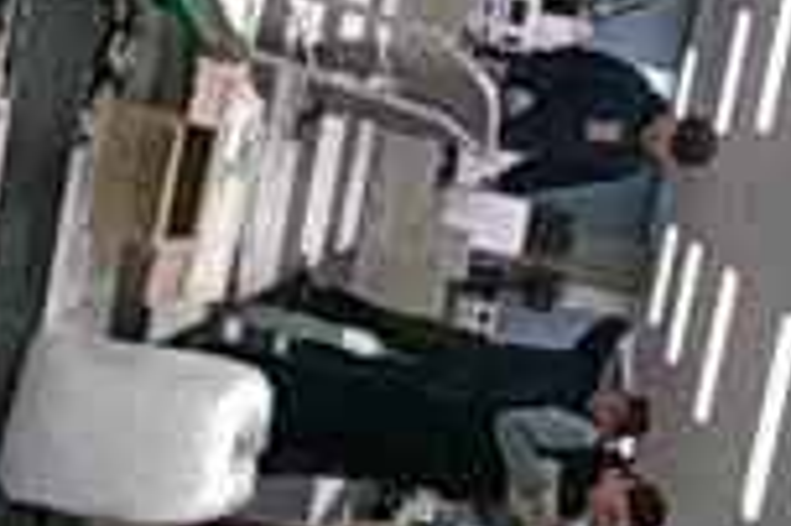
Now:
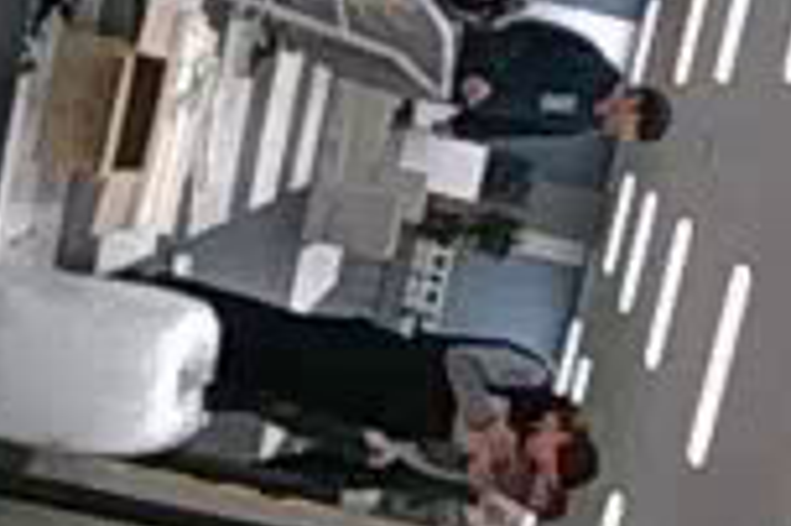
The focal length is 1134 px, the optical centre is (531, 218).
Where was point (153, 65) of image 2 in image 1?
[203, 135]
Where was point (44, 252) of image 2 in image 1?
[97, 322]
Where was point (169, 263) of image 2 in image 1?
[219, 328]
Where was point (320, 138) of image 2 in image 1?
[364, 199]
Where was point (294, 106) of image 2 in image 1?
[338, 169]
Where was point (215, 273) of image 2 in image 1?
[265, 336]
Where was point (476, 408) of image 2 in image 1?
[526, 472]
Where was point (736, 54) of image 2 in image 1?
[777, 102]
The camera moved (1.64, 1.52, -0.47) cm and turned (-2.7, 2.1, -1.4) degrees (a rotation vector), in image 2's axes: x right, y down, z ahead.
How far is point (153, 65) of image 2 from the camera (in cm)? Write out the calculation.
Match in image 1: (203, 135)
Lens distortion: small
With the camera's turn undone = (203, 135) rotated by (2.7, -2.1, 1.4) degrees = (159, 71)
Shift in x = 159 - 153 = 6 px, too small to triangulate
Depth by eye ~ 291.2 cm
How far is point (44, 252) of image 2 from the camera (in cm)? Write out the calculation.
Match in image 1: (97, 322)
Lens distortion: small
With the camera's turn undone = (97, 322) rotated by (2.7, -2.1, 1.4) degrees = (48, 258)
Shift in y = 258 - 252 = 6 px, too small to triangulate
Depth by eye ~ 292.0 cm
